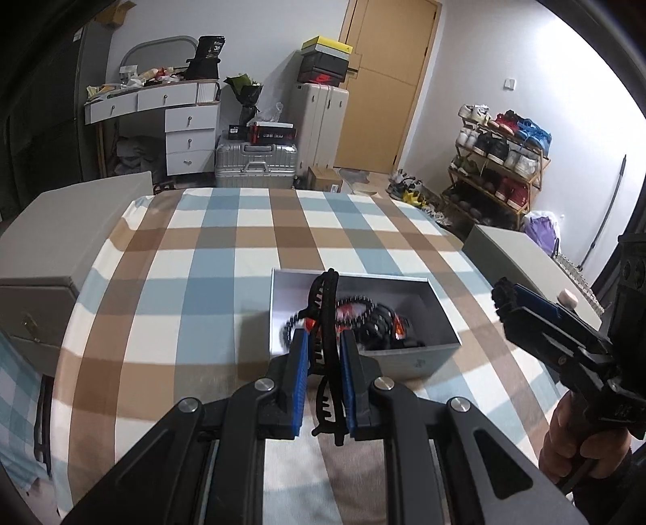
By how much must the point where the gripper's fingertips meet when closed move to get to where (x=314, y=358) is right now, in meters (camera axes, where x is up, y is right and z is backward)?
(-0.006, -0.004, 0.011)

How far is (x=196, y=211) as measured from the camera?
0.408 meters

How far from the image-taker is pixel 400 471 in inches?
1.71

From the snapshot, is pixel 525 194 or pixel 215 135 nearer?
pixel 525 194

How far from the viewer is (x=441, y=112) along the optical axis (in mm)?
1691

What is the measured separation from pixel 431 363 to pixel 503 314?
0.137 meters

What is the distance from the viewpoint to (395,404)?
0.221ft

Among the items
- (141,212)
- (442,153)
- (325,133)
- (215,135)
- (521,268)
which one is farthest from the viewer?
(442,153)

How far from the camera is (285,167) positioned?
4.322 ft

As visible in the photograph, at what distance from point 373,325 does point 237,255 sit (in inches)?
8.41

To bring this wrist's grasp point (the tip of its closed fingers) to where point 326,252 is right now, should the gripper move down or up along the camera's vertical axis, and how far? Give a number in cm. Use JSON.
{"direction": "up", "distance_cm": 7.1}

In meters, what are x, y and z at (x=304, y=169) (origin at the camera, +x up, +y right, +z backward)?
(0.709, -0.128, -1.555)

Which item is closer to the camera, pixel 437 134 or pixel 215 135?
pixel 215 135

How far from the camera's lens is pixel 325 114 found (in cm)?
133.2

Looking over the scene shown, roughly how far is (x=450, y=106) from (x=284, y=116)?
1.422 m

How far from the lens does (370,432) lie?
0.064 meters

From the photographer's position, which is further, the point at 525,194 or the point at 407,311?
the point at 525,194

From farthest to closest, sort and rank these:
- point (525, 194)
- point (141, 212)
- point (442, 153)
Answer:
point (442, 153) > point (525, 194) > point (141, 212)

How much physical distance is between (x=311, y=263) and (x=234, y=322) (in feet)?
0.476

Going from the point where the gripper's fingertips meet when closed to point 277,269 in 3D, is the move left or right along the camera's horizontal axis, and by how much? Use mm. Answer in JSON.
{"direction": "left", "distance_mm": 44}

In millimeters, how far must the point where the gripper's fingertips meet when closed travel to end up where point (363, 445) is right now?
130

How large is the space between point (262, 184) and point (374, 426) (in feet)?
4.702

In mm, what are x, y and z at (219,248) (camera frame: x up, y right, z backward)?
(40, -154, -341)

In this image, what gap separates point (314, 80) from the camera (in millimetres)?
1248

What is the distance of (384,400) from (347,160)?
2.368 meters

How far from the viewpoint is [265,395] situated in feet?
0.240

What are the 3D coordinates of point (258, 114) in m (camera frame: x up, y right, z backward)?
(1.097, -0.442, -1.385)
